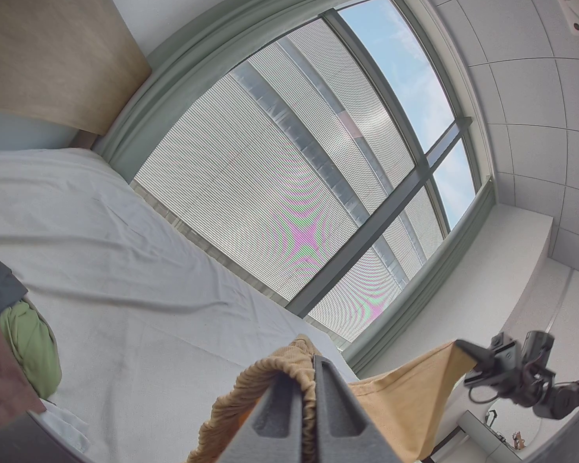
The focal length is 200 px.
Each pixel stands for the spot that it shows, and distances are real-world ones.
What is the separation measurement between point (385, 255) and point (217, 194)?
1363mm

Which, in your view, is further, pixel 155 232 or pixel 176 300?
pixel 155 232

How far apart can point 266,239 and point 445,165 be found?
1.857 meters

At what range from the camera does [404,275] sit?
1.732 meters

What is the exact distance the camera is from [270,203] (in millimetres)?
1256

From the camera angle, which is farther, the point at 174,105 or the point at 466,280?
the point at 466,280

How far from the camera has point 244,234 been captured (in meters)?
1.243

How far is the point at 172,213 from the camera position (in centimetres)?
105.4

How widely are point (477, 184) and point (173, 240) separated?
3.088 meters

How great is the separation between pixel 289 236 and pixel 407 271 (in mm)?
1246

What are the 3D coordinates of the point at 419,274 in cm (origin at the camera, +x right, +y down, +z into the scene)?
(121.8, 38.7, 166.3)

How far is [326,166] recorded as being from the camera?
4.349ft

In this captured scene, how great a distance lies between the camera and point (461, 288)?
1629mm

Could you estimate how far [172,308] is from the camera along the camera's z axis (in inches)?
19.08

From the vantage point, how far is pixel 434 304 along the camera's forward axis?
172.8 cm

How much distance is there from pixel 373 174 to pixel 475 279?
157.1cm

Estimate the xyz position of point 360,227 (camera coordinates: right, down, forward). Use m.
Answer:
(0.561, -0.040, 1.553)

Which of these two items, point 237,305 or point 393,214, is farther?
point 393,214

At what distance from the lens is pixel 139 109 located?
0.757 metres

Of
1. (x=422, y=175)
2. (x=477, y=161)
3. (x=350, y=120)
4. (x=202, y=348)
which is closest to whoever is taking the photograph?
(x=202, y=348)

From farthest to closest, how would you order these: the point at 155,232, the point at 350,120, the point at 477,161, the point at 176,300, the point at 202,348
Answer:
the point at 477,161 → the point at 350,120 → the point at 155,232 → the point at 176,300 → the point at 202,348

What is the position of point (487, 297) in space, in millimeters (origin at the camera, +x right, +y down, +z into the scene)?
(1910, 595, 1367)

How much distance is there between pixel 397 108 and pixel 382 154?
0.380 metres
